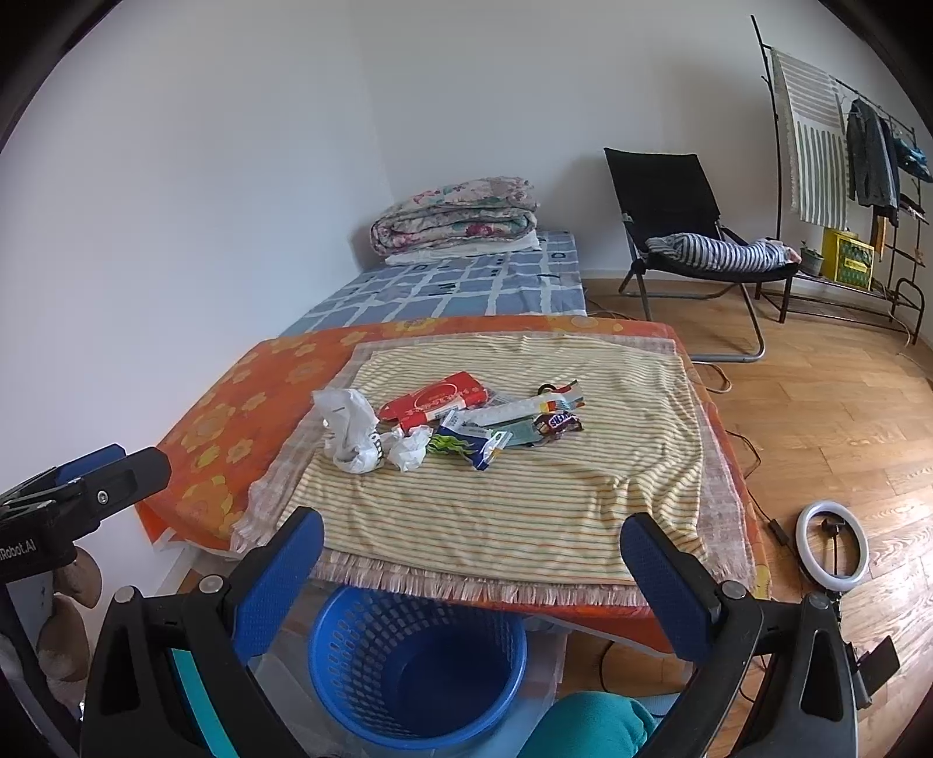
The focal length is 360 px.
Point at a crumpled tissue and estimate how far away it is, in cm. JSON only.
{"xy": [409, 446], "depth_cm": 43.9}
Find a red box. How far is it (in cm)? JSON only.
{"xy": [435, 399], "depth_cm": 52.5}
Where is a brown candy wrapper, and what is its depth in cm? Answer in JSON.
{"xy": [557, 421], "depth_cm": 45.1}
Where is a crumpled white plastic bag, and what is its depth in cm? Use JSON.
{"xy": [347, 428], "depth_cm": 44.7}
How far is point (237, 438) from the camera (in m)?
0.604
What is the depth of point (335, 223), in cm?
137.6
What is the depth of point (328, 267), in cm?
136.6
